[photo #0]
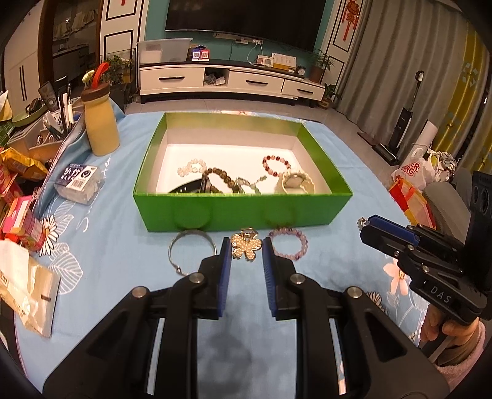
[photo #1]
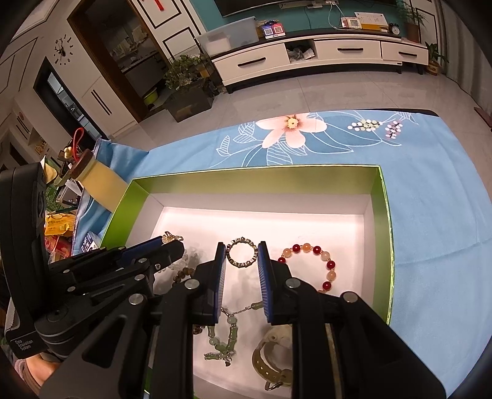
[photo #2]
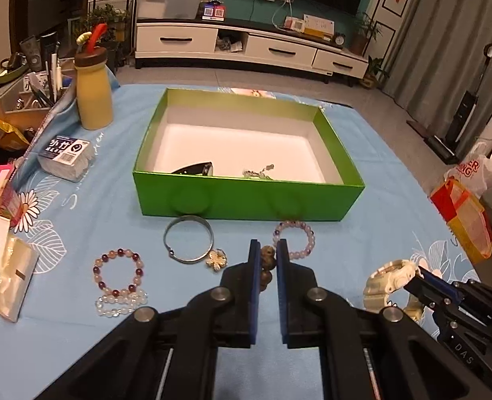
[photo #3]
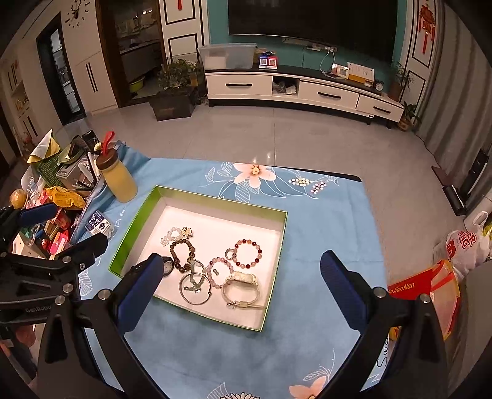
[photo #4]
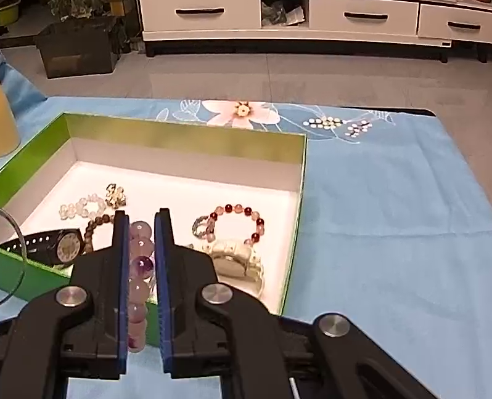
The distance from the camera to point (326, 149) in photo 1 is 0.23 m.
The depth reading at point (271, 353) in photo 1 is 0.12 m.
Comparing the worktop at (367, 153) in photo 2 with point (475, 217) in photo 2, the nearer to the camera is the worktop at (367, 153) in photo 2.
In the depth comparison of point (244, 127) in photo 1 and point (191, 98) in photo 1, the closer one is point (244, 127) in photo 1.
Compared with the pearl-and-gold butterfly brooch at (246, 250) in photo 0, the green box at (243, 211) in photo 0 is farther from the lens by 0.10 m.
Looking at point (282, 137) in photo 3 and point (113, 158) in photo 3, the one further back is point (282, 137) in photo 3.
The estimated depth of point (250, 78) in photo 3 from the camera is 1.40 m.
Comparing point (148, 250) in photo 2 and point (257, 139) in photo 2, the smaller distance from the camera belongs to point (148, 250) in photo 2.
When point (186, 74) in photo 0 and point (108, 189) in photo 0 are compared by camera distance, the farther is point (186, 74) in photo 0.
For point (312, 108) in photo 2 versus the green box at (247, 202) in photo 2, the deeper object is point (312, 108) in photo 2.
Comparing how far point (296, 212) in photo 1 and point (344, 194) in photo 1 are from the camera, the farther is point (296, 212) in photo 1.
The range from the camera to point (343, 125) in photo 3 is 1.53 m.
